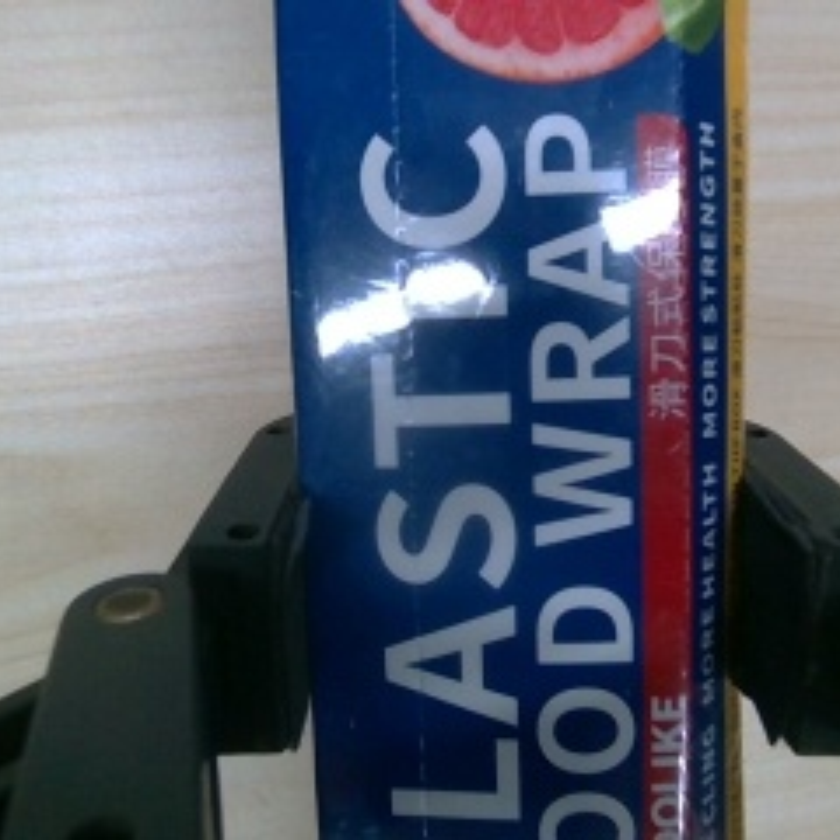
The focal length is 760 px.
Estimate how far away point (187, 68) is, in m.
0.142
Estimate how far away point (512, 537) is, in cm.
7.9
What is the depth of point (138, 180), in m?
0.144
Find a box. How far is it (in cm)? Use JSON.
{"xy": [512, 131], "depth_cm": 7.6}
